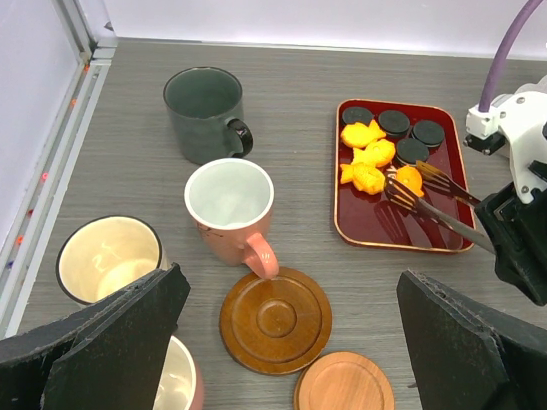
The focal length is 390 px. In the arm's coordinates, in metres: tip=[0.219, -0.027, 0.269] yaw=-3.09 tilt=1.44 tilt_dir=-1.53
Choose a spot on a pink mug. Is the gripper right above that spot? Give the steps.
Pink mug: pixel (230, 190)
Going straight down, the gripper lands at: (277, 399)
Gap right in the image ≈ -0.053 m
Gap up in the image ≈ 0.190 m
Image right, in the arm's axes = (cos(yaw), sin(yaw)) = (cos(-3.09), sin(-3.09)) = (-0.999, -0.052)
Image up, in the arm's axes = (-sin(yaw), cos(yaw)) = (0.052, -0.999)
Move = gap right × image right + gap up × image up = -0.053 × (-0.999, -0.052) + 0.190 × (0.052, -0.999) = (0.063, -0.187) m
Target = tip + move = (0.219, -0.027) + (0.063, -0.187) = (0.282, -0.214) m
Distance to move = √(0.063² + (-0.187)²) = 0.197 m
Lined up (within 0.02 m)? 0.197 ≥ 0.02, so no
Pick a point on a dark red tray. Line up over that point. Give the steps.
Dark red tray: pixel (368, 220)
Going straight down, the gripper lands at: (277, 399)
Gap right in the image ≈ 0.105 m
Gap up in the image ≈ 0.201 m
Image right, in the arm's axes = (cos(yaw), sin(yaw)) = (cos(-3.09), sin(-3.09)) = (-0.999, -0.052)
Image up, in the arm's axes = (-sin(yaw), cos(yaw)) = (0.052, -0.999)
Move = gap right × image right + gap up × image up = 0.105 × (-0.999, -0.052) + 0.201 × (0.052, -0.999) = (-0.094, -0.206) m
Target = tip + move = (0.219, -0.027) + (-0.094, -0.206) = (0.125, -0.233) m
Distance to move = √((-0.094)² + (-0.206)²) = 0.226 m
Already lined up (within 0.02 m)? 0.226 ≥ 0.02, so no
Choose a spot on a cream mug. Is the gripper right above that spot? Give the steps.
Cream mug: pixel (110, 251)
Going straight down, the gripper lands at: (277, 399)
Gap right in the image ≈ -0.165 m
Gap up in the image ≈ 0.125 m
Image right, in the arm's axes = (cos(yaw), sin(yaw)) = (cos(-3.09), sin(-3.09)) = (-0.999, -0.052)
Image up, in the arm's axes = (-sin(yaw), cos(yaw)) = (0.052, -0.999)
Move = gap right × image right + gap up × image up = -0.165 × (-0.999, -0.052) + 0.125 × (0.052, -0.999) = (0.171, -0.116) m
Target = tip + move = (0.219, -0.027) + (0.171, -0.116) = (0.390, -0.143) m
Distance to move = √(0.171² + (-0.116)²) = 0.207 m
Lined up (within 0.02 m)? 0.207 ≥ 0.02, so no
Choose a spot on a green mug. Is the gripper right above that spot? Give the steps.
Green mug: pixel (203, 96)
Going straight down, the gripper lands at: (277, 399)
Gap right in the image ≈ -0.100 m
Gap up in the image ≈ 0.345 m
Image right, in the arm's axes = (cos(yaw), sin(yaw)) = (cos(-3.09), sin(-3.09)) = (-0.999, -0.052)
Image up, in the arm's axes = (-sin(yaw), cos(yaw)) = (0.052, -0.999)
Move = gap right × image right + gap up × image up = -0.100 × (-0.999, -0.052) + 0.345 × (0.052, -0.999) = (0.118, -0.339) m
Target = tip + move = (0.219, -0.027) + (0.118, -0.339) = (0.337, -0.366) m
Distance to move = √(0.118² + (-0.339)²) = 0.359 m
Lined up (within 0.02 m)? 0.359 ≥ 0.02, so no
